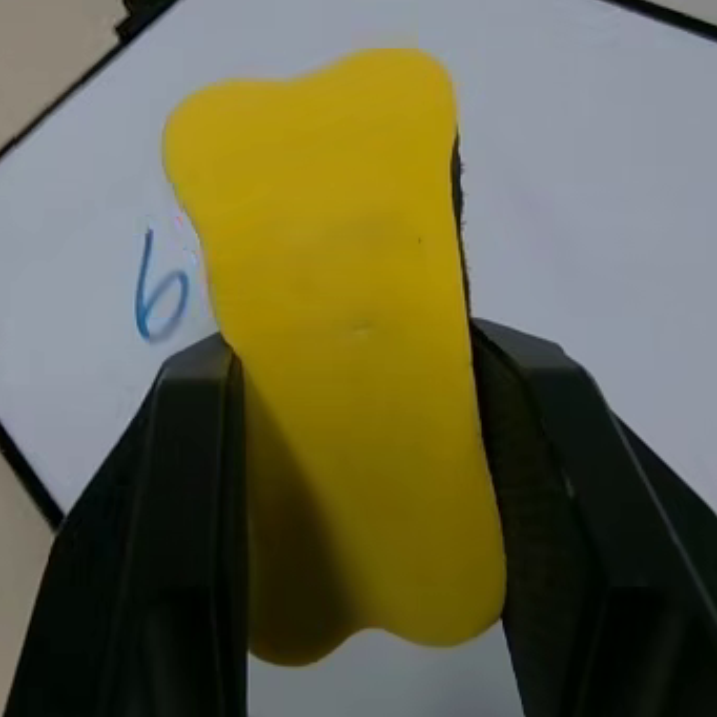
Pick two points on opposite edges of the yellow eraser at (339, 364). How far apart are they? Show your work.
Real size ~ 6.2 cm
Endpoints: (303, 76), (373, 626)
Size in the image = sqrt((373 - 303)**2 + (626 - 76)**2) = 554 px
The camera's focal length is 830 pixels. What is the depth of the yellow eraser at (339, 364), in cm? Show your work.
Depth = focal length * real size / size in the image = 830 * 6.2 / 554 = 9.3 cm
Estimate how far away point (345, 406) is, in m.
0.084
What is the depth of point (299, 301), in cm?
8.8
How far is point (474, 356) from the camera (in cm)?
9.1
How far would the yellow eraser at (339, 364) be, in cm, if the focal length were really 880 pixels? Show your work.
Depth = focal length * real size / size in the image = 880 * 6.2 / 554 = 9.8 cm
